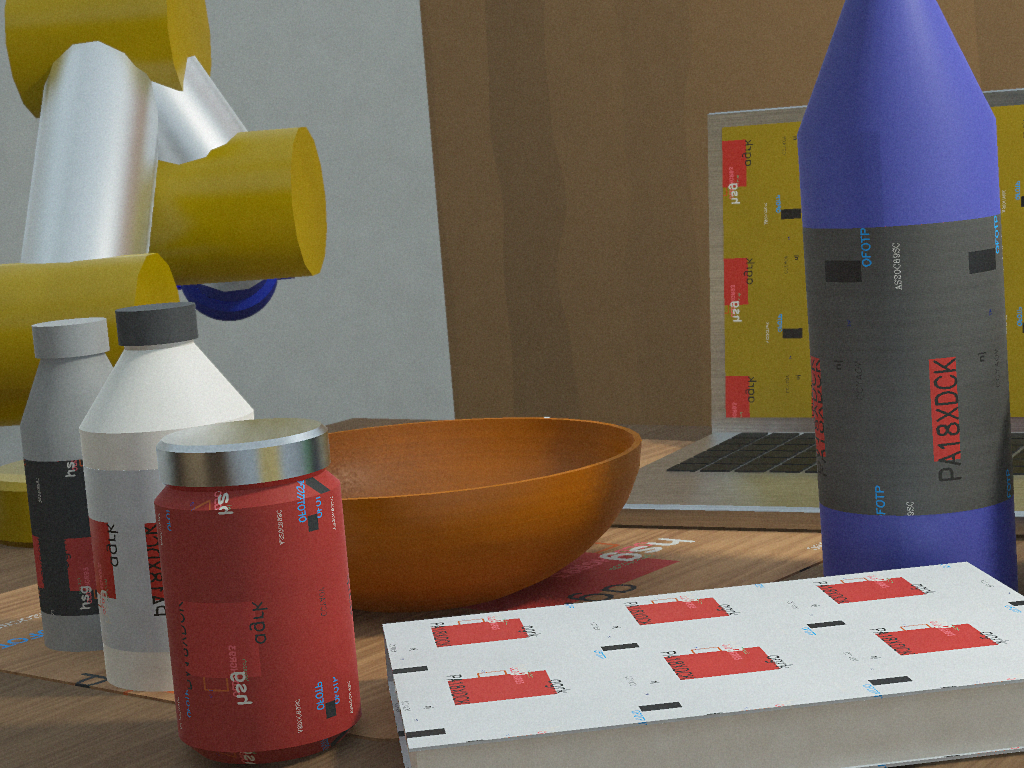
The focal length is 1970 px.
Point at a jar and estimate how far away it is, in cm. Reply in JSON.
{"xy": [256, 590], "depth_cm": 62.4}
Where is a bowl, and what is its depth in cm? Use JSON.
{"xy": [478, 523], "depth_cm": 76.7}
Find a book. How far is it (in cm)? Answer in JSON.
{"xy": [722, 677], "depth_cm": 61.3}
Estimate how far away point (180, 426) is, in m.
0.720
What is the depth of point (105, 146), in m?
1.084
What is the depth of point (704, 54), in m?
1.363
